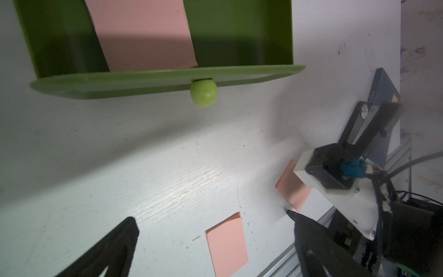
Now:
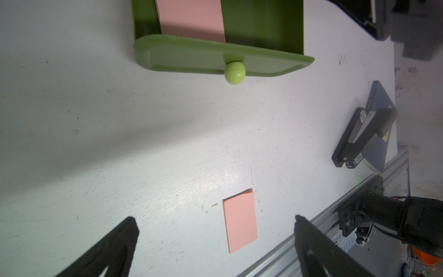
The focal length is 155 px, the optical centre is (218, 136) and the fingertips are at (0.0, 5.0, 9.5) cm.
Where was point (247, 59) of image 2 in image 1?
[217, 77]
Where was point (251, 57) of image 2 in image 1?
[221, 76]
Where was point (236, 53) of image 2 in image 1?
[200, 76]
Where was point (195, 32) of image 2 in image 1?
[150, 41]
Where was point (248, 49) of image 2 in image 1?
[215, 70]
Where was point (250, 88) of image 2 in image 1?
[230, 99]
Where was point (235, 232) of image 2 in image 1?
[223, 262]
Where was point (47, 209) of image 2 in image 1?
out of view
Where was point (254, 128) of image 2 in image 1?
[238, 145]
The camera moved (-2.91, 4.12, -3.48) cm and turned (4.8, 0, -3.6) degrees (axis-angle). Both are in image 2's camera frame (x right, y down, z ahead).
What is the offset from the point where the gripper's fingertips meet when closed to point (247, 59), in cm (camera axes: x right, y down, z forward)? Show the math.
Same point in image 1: (217, 77)
Lens distortion: small
Corrected for the turn = (217, 77) rotated by (-4.8, 0, 3.6) degrees = (220, 91)
Disparity in y = 91 - 59 = 32 px
Pixels from centre = 91 - 136 = -45 px
Depth = (focal length · move down - pixels from centre · move ahead) / disparity = (155 · 4.12 - (-45) · (-3.48)) / 32 = (638.6 - 156.6) / 32 = 482 / 32 = 15.1 cm
Right of the camera ≈ 2.8 cm
Down from the camera ≈ -7.0 cm
Offset = (right, down, depth) - fingertips = (2.8, -7.0, 15.1) - (0.0, 5.0, 9.5) = (2.8, -12.0, 5.6) cm
Would closing now pinch that exact spot? no
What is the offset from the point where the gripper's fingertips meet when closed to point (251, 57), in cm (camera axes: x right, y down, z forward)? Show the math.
Same point in image 1: (221, 76)
Lens distortion: small
Corrected for the turn = (221, 76) rotated by (-4.8, 0, 3.6) degrees = (224, 91)
Disparity in y = 91 - 57 = 34 px
Pixels from centre = 91 - 136 = -45 px
Depth = (focal length · move down - pixels from centre · move ahead) / disparity = (155 · 4.12 - (-45) · (-3.48)) / 34 = (638.6 - 156.6) / 34 = 482 / 34 = 14.2 cm
Right of the camera ≈ 3.0 cm
Down from the camera ≈ -6.8 cm
Offset = (right, down, depth) - fingertips = (3.0, -6.8, 14.2) - (0.0, 5.0, 9.5) = (3.0, -11.8, 4.7) cm
Would closing now pinch that exact spot? no
